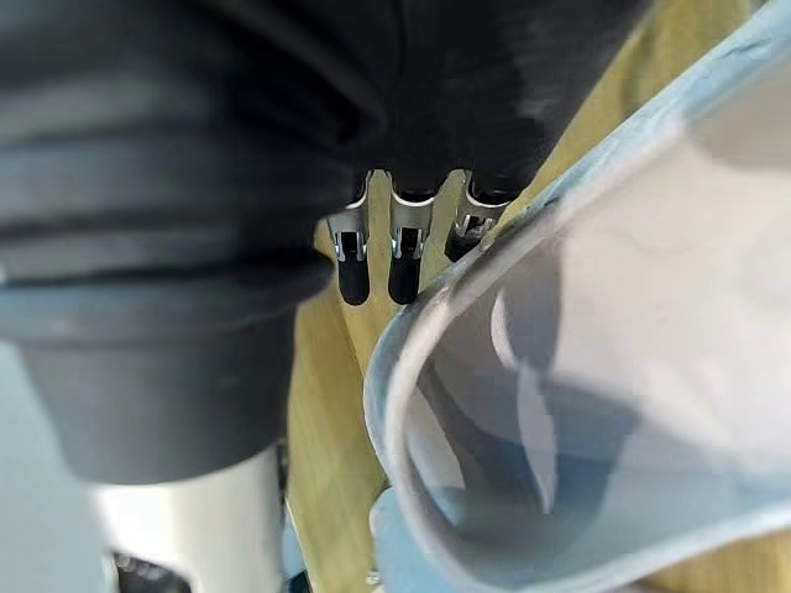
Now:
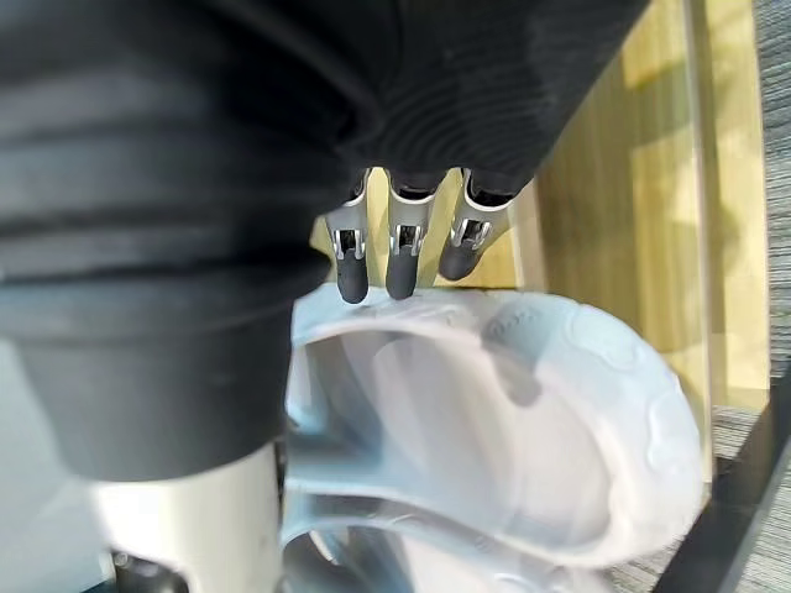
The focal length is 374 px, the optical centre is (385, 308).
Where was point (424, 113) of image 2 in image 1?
on the gripper
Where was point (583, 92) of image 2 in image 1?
on the gripper
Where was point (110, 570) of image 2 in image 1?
on the gripper
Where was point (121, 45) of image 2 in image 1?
on the gripper
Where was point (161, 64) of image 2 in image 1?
on the gripper
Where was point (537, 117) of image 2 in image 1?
on the gripper
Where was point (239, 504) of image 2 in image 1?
on the gripper
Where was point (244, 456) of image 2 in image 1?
on the gripper
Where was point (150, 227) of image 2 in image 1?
on the gripper
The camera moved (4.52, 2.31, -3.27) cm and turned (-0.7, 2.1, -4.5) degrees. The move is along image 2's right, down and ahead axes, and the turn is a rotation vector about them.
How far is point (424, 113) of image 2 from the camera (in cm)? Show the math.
In image 1: it moves with the camera, so can't triangulate
Depth ≈ 6.2 cm
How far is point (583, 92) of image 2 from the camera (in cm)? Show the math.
In image 1: it moves with the camera, so can't triangulate
Depth ≈ 6.5 cm
